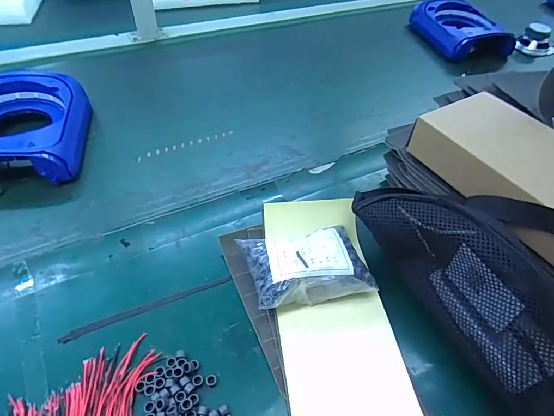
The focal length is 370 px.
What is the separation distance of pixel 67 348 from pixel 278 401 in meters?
0.220

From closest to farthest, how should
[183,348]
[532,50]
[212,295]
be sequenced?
[183,348] → [212,295] → [532,50]

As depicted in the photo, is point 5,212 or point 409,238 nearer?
point 409,238

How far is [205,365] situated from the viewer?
1.179 feet

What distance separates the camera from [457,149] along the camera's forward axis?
42.5 cm

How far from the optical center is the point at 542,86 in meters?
0.463

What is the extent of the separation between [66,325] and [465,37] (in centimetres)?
89.2

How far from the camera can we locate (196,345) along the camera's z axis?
373mm

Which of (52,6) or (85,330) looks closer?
(85,330)

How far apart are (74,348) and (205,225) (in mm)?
201

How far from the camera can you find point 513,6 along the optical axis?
1102 mm

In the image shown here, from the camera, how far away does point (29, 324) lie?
0.384m

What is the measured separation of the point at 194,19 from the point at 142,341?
0.849m

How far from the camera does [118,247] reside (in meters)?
0.458

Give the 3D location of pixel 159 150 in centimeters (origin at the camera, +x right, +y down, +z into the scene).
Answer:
(-18.5, -8.9, 59.4)

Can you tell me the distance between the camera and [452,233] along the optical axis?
14.13 inches

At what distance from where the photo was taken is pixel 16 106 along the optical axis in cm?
59.0

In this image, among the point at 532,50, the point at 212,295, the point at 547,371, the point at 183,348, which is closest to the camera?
the point at 547,371

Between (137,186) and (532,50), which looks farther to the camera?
(532,50)

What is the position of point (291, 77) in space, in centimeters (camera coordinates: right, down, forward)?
(3.2, -27.7, 81.1)

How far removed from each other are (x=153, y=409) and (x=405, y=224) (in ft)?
1.009

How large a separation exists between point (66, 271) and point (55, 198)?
0.137 m

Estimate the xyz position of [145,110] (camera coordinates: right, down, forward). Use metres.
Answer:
(-0.237, -0.173, 0.684)
